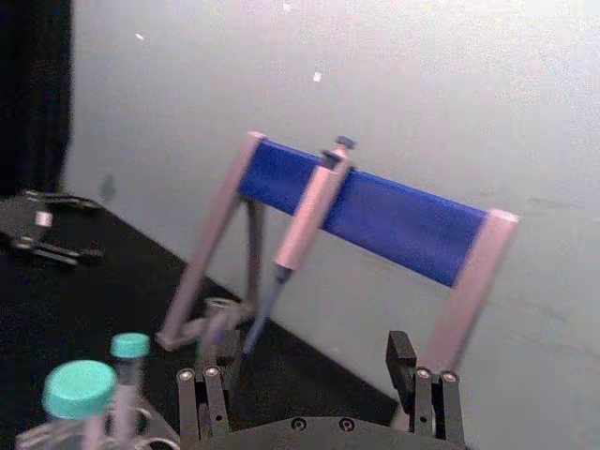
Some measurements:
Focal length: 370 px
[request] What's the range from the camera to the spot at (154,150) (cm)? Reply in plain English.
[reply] The camera is 71.9 cm from the spot at (154,150).
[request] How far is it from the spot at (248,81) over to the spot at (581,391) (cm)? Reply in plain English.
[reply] 56.3 cm or so.
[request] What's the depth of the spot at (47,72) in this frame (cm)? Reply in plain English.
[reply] I'd say 83.1 cm.
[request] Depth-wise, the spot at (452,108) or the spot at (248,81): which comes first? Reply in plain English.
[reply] Going with the spot at (452,108).
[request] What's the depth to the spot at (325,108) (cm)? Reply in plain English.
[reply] It's 49.5 cm away.
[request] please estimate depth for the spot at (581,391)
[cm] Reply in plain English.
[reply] I'd estimate 35.9 cm.
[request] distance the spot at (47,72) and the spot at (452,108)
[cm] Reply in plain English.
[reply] It's about 88.1 cm.
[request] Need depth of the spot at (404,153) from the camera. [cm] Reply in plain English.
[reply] 43.9 cm.
